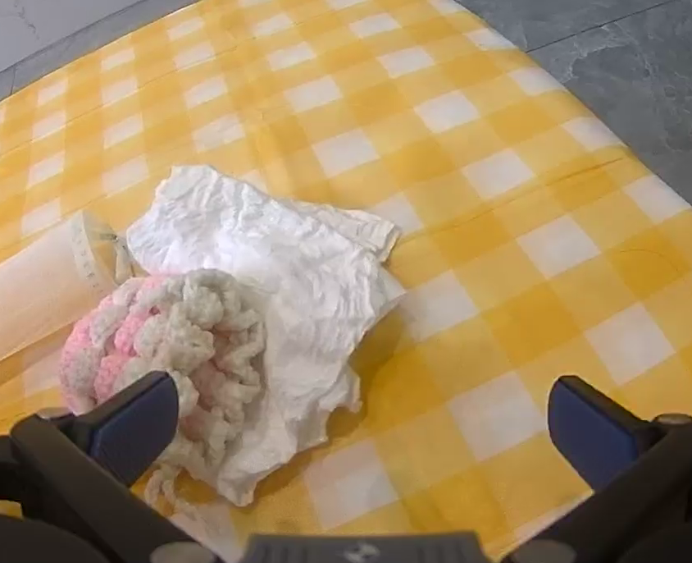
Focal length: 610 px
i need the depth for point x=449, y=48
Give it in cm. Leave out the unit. 36.4
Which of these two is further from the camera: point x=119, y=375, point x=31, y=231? point x=31, y=231
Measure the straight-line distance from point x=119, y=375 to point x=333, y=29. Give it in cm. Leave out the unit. 29.1
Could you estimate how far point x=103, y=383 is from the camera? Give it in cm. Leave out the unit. 22.2
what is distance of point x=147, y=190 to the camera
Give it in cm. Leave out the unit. 34.0
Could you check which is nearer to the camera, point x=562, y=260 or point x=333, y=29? point x=562, y=260
